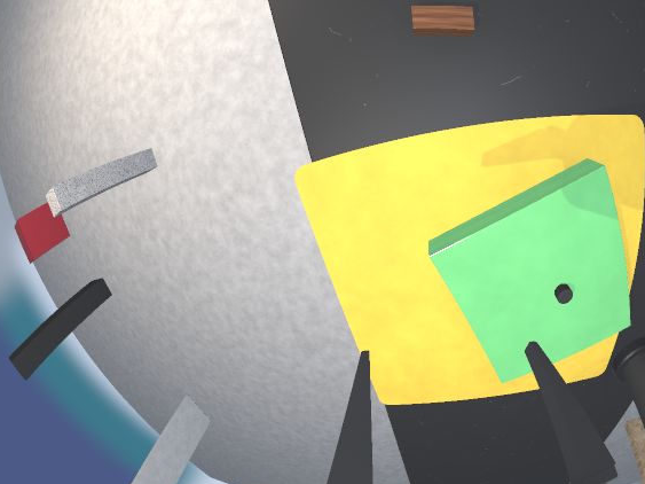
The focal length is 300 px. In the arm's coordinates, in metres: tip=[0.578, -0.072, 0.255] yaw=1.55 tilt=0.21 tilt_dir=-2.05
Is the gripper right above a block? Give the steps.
Block: pixel (442, 21)
Going straight down, the gripper lands at: (438, 212)
Gap right in the image ≈ -0.007 m
Gap up in the image ≈ 0.189 m
Image right, in the arm's axes = (cos(yaw), sin(yaw)) = (cos(1.55), sin(1.55)) = (0.021, 1.000)
Image up, in the arm's axes = (-sin(yaw), cos(yaw)) = (-1.000, 0.021)
Move = gap right * image right + gap up * image up = -0.007 * (0.021, 1.000) + 0.189 * (-1.000, 0.021) = (-0.189, -0.003) m
Goal = tip + move = (0.578, -0.072) + (-0.189, -0.003) = (0.389, -0.075) m
Length of the move = sqrt((-0.189)^2 + (-0.003)^2) = 0.189 m
Lined up (within 0.02 m)? 0.189 >= 0.02, so no
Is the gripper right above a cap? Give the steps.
Cap: pixel (563, 294)
Going straight down, the gripper lands at: (438, 212)
Gap right in the image ≈ 0.145 m
Gap up in the image ≈ -0.054 m
Image right, in the arm's axes = (cos(yaw), sin(yaw)) = (cos(1.55), sin(1.55)) = (0.021, 1.000)
Image up, in the arm's axes = (-sin(yaw), cos(yaw)) = (-1.000, 0.021)
Move = gap right * image right + gap up * image up = 0.145 * (0.021, 1.000) + (-0.054) * (-1.000, 0.021) = (0.057, 0.144) m
Goal = tip + move = (0.578, -0.072) + (0.057, 0.144) = (0.635, 0.072) m
Length of the move = sqrt(0.057^2 + 0.144^2) = 0.155 m
Lined up (within 0.02 m)? 0.155 >= 0.02, so no
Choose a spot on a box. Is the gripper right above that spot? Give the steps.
Box: pixel (532, 260)
Going straight down, the gripper lands at: (438, 212)
Gap right in the image ≈ 0.101 m
Gap up in the image ≈ -0.026 m
Image right, in the arm's axes = (cos(yaw), sin(yaw)) = (cos(1.55), sin(1.55)) = (0.021, 1.000)
Image up, in the arm's axes = (-sin(yaw), cos(yaw)) = (-1.000, 0.021)
Move = gap right * image right + gap up * image up = 0.101 * (0.021, 1.000) + (-0.026) * (-1.000, 0.021) = (0.028, 0.100) m
Goal = tip + move = (0.578, -0.072) + (0.028, 0.100) = (0.606, 0.028) m
Length of the move = sqrt(0.028^2 + 0.100^2) = 0.104 m
Lined up (within 0.02 m)? 0.104 >= 0.02, so no
